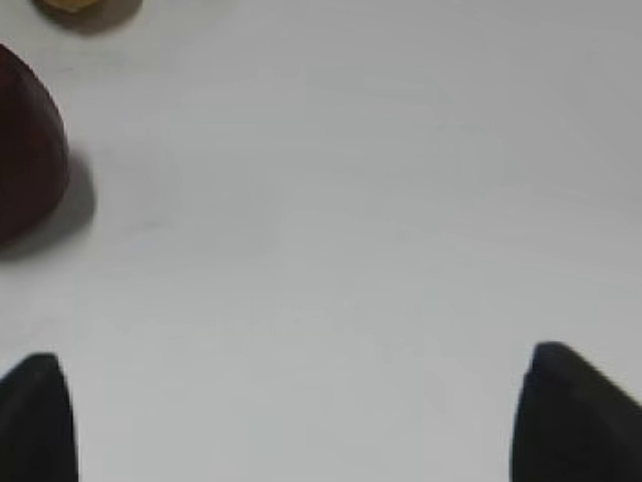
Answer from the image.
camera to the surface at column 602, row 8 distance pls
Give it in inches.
The depth is 19.8 in.
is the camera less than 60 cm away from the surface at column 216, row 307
yes
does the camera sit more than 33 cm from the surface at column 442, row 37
yes
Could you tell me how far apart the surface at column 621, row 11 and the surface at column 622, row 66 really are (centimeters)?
About 4.6 cm.
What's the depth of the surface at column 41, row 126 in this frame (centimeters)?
35.4 cm from the camera.
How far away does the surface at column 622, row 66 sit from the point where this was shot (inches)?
Roughly 18.7 in.
